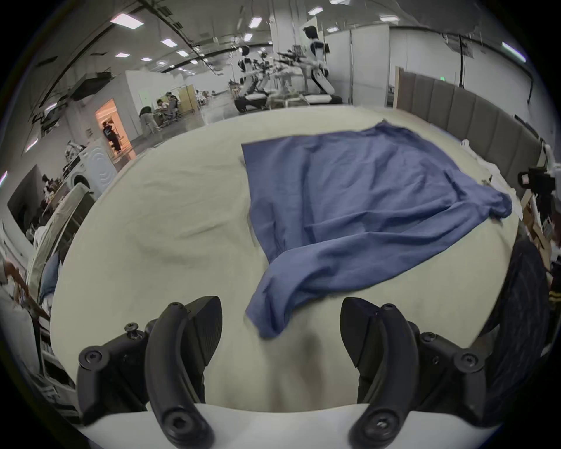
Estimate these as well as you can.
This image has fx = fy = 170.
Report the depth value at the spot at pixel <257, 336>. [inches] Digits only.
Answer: 5.2
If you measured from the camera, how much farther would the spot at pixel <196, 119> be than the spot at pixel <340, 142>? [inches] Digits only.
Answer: 137.0
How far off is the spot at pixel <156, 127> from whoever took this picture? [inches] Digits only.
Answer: 162.3
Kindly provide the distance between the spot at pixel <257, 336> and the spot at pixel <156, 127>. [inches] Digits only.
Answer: 272.9
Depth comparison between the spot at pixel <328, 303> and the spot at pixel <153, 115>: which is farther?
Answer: spot at pixel <153, 115>
